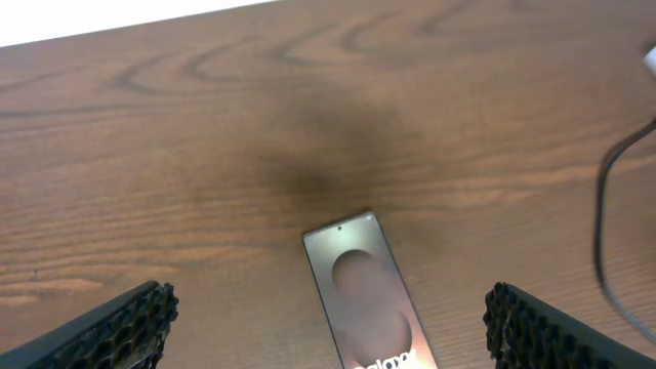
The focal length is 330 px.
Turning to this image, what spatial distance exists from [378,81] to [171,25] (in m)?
0.289

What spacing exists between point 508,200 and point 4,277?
0.503 meters

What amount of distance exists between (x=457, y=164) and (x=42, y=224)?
0.437 metres

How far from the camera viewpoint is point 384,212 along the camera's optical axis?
0.335 m

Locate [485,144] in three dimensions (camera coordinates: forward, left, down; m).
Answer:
(0.362, -0.168, -0.045)

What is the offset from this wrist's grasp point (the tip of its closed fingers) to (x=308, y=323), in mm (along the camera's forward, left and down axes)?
(202, 19, 90)

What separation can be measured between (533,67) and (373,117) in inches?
8.26

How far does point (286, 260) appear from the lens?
1.047 ft

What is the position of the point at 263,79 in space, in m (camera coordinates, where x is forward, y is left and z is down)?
(0.403, 0.081, -0.128)

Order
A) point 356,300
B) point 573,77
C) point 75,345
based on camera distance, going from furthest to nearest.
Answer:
1. point 573,77
2. point 356,300
3. point 75,345

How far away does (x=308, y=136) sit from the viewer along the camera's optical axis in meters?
0.370

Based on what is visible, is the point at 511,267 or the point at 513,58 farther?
the point at 513,58

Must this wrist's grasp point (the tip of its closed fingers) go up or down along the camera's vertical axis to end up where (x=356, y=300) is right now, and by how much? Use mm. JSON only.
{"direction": "down", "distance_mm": 70}

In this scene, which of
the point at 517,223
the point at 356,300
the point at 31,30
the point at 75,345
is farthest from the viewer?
the point at 31,30

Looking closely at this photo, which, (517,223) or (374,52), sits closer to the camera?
(517,223)

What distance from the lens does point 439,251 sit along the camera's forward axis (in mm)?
319

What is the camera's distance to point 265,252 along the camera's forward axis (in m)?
0.323

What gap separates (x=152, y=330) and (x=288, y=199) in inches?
10.06

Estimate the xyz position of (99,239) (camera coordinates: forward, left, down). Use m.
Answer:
(0.332, 0.232, 0.054)

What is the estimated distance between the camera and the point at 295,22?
0.438 m

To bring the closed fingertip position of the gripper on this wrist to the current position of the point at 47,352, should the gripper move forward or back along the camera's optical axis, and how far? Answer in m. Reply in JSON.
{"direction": "back", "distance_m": 0.037}

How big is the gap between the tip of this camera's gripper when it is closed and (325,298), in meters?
0.218

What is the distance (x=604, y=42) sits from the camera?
41.3 cm

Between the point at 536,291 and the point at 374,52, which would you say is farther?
the point at 374,52

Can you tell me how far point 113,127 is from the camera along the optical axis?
383 mm

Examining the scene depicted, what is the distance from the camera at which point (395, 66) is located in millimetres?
405

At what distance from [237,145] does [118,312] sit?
0.308 metres
